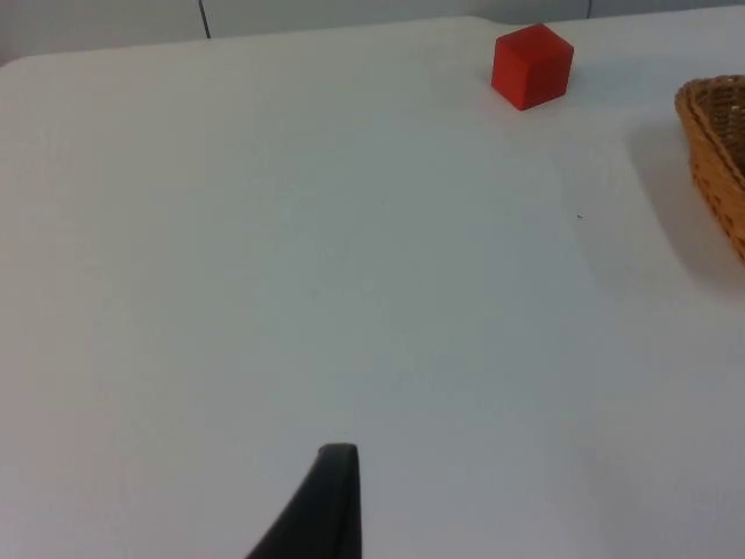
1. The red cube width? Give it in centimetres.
6.6cm
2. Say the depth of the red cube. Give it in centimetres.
61.0cm
